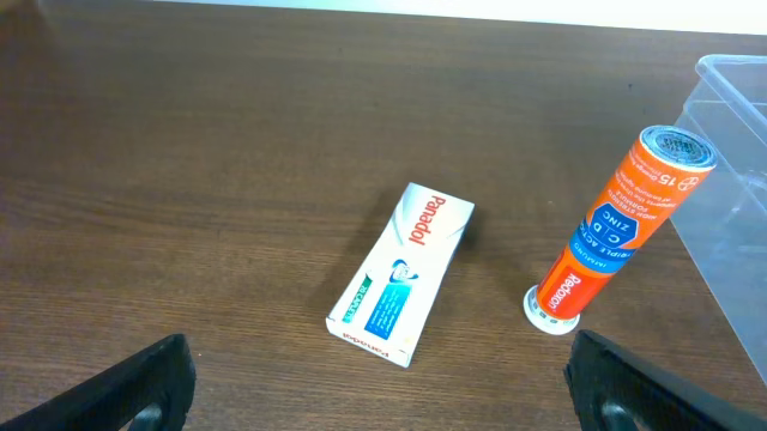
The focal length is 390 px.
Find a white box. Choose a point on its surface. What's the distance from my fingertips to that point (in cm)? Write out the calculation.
Where the fingertips would meet: at (380, 353), depth ≈ 9.5 cm
White box: at (376, 317), depth ≈ 21.4 cm
Forward = object depth - fingertip depth = 21.4 - 9.5 = 11.9 cm
Right of the fingertips ≈ -0.3 cm
Down from the fingertips ≈ 2.2 cm
Distance = √(forward² + right² + down²) = √(11.9² + (-0.3)² + 2.2²) = 12.1 cm
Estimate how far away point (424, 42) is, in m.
0.502
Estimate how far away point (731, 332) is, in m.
0.246
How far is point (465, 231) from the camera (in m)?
0.294
